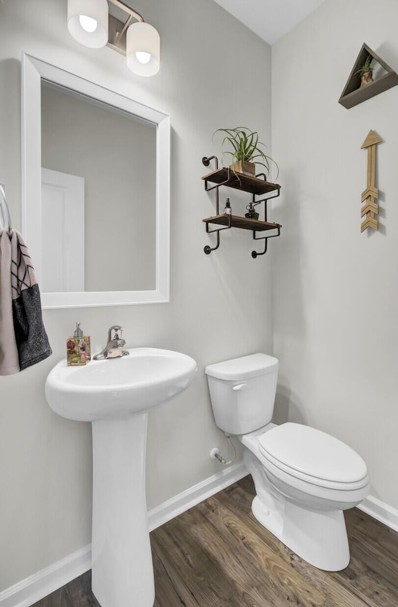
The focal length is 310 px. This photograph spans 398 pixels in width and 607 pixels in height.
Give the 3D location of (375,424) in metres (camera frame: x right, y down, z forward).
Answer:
(0.88, 0.60, 1.54)

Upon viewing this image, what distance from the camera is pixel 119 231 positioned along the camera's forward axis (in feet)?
4.42

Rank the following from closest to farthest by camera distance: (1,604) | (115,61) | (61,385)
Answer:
(61,385)
(1,604)
(115,61)

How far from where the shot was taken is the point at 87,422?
125 centimetres

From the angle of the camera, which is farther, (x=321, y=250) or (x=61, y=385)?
(x=321, y=250)

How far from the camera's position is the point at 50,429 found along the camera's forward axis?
116 centimetres

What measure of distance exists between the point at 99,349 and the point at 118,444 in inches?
15.0

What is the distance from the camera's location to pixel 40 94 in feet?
3.60

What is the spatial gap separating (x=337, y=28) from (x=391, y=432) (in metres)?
2.07

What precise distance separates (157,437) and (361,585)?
38.4 inches

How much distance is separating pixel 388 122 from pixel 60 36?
56.4 inches

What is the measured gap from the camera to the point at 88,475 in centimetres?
125

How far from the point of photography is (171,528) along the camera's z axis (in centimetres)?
146

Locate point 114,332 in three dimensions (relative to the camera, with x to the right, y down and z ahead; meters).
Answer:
(-0.34, 0.12, 1.25)

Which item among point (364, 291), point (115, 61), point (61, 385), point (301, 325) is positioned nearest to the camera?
point (61, 385)

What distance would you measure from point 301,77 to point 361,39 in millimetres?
343

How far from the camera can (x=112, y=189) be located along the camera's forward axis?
1319 millimetres

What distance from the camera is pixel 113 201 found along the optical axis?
52.2 inches

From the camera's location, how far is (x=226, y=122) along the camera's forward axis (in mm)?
1706

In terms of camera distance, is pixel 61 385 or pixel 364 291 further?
pixel 364 291

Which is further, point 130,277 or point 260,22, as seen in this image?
point 260,22

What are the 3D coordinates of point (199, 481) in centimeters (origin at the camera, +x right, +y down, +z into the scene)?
(0, 95, 165)

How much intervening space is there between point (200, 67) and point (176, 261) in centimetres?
102
